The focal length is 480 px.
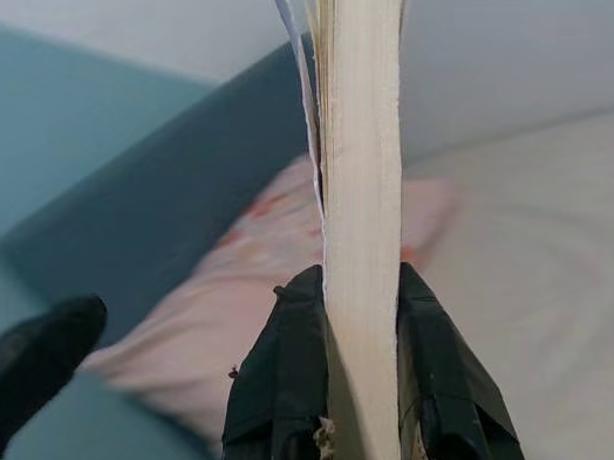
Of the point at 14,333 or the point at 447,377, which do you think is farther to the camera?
the point at 14,333

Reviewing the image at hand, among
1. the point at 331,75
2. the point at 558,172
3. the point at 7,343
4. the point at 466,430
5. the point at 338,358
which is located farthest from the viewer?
the point at 558,172

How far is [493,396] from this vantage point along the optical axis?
70 mm

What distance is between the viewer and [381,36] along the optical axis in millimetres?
109

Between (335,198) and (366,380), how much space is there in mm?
36

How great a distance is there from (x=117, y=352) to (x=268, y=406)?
722 mm

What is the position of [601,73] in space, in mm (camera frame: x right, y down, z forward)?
(533, -285, 858)

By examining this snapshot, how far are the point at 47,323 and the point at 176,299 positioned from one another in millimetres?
634

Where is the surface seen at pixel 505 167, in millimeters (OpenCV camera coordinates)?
(384, -120, 922)

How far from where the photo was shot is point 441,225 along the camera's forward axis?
0.86m

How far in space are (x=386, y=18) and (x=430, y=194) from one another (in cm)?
82.0

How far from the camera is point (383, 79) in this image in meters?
0.10

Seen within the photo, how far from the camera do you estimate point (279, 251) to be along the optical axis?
0.81 m

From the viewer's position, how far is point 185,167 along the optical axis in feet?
2.96

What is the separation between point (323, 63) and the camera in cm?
11.1

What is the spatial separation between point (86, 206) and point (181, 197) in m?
0.17

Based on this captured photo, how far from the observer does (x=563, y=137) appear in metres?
0.90

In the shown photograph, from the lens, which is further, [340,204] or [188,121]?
[188,121]

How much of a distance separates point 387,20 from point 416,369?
0.08 m

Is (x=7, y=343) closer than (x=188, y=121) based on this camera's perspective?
Yes

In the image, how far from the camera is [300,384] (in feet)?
0.22

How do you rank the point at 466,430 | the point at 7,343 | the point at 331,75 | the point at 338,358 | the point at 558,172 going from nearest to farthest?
the point at 466,430
the point at 338,358
the point at 331,75
the point at 7,343
the point at 558,172

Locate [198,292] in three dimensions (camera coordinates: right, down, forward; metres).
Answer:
(-0.177, 0.101, 0.770)
